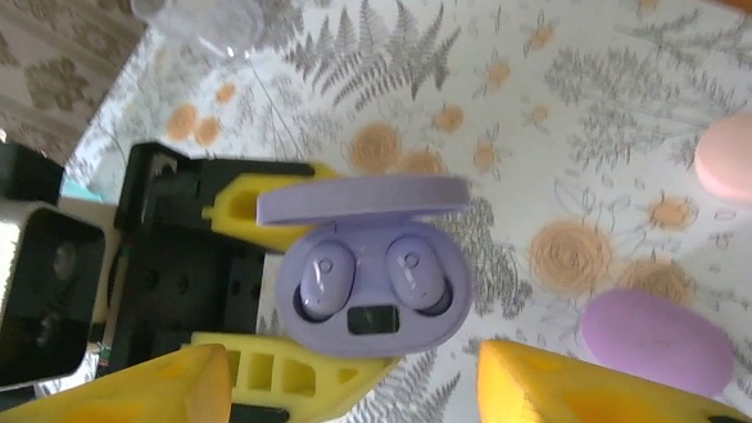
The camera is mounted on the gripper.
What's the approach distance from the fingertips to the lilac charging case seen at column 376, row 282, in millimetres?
approx. 50 mm
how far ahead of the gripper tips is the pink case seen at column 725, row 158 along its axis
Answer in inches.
approx. 5.5 in
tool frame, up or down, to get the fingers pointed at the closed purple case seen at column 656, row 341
down
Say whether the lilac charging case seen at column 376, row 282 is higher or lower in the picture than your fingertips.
higher
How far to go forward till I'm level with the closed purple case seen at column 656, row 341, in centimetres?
approx. 9.5 cm
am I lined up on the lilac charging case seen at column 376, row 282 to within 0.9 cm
no
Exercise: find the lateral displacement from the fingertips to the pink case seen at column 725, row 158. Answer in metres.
right: 0.175 m
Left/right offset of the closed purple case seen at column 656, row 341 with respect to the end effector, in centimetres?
right: 13.5 cm
